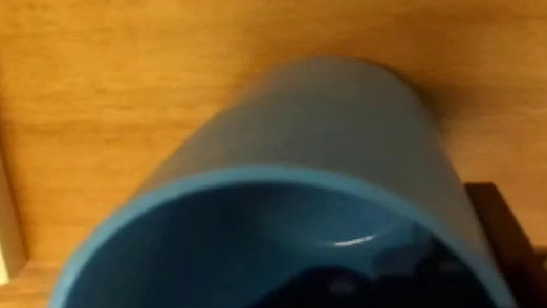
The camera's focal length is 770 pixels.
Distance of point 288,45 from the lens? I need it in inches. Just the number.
7.5
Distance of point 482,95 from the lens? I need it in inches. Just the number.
7.4
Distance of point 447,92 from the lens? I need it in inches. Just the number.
7.4
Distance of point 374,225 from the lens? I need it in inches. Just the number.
8.0
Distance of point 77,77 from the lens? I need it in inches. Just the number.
8.2
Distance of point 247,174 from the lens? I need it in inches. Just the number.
4.3
